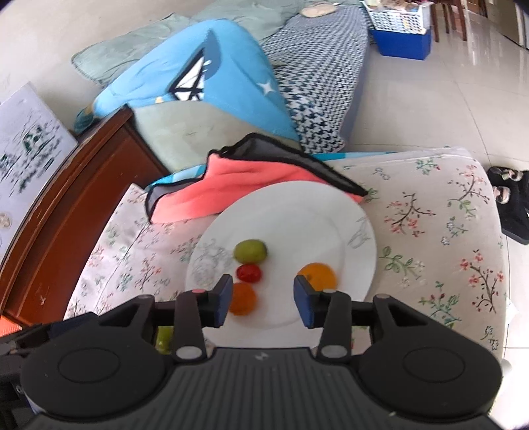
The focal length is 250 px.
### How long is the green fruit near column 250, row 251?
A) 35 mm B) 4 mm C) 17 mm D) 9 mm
A)

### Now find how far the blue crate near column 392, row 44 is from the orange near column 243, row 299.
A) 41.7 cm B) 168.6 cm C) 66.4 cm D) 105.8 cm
B)

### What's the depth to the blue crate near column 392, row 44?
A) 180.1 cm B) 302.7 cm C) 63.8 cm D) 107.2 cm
D)

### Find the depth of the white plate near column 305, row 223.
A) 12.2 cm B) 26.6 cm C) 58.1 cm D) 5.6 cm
B)

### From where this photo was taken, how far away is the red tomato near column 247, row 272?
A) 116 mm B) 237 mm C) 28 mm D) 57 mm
B)

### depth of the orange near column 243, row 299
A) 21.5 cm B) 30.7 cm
A)

